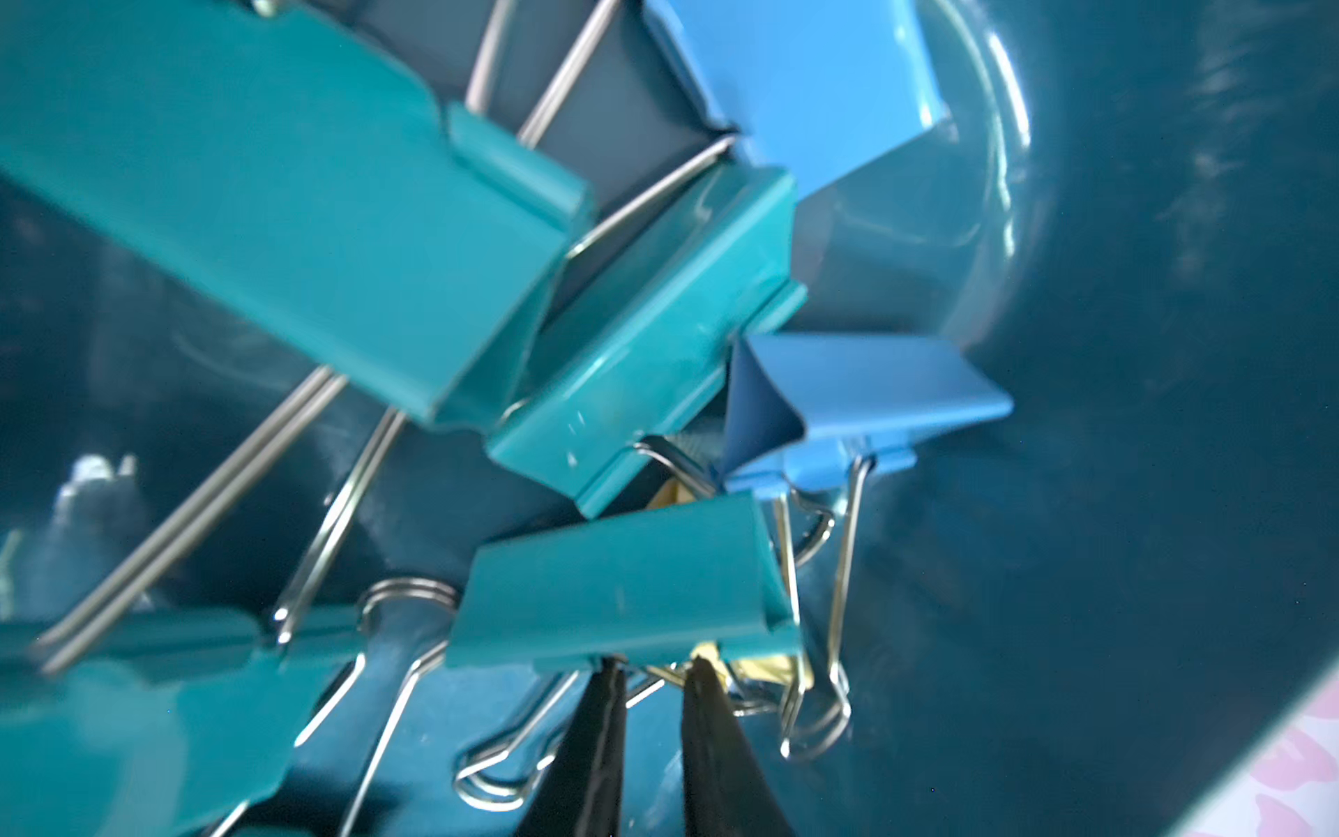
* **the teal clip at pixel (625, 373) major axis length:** 5 centimeters.
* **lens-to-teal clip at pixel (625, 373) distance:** 6 centimeters.
